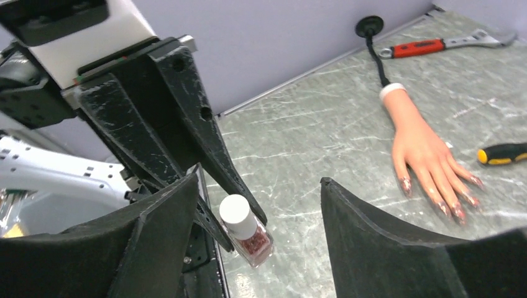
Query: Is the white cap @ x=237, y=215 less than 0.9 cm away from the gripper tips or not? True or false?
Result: false
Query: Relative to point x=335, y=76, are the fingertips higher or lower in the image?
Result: lower
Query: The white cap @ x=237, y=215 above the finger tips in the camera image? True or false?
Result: false
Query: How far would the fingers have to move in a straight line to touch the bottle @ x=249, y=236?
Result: 33 mm
